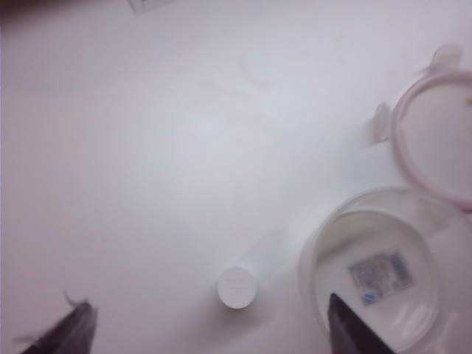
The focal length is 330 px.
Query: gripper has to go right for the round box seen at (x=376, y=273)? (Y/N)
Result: Y.
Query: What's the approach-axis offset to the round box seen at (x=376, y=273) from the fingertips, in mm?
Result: 180
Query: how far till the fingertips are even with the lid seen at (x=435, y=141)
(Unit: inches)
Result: 10.7
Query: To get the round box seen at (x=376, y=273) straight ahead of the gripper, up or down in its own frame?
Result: down
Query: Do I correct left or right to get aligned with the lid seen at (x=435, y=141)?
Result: right
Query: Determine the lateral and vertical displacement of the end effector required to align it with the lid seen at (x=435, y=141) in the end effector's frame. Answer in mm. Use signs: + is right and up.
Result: 213, -61
